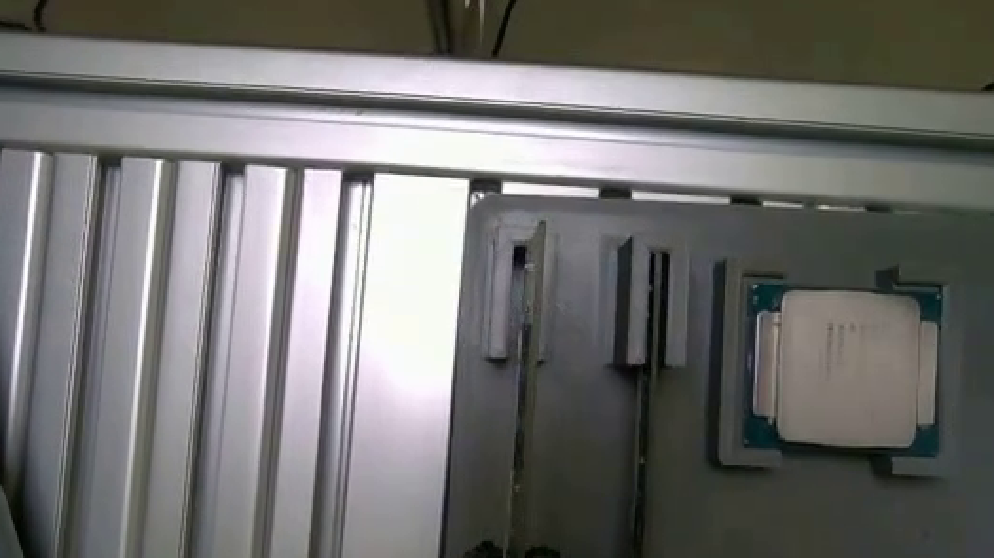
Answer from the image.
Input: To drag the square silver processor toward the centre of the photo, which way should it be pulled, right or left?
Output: Left
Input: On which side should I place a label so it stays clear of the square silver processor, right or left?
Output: Left
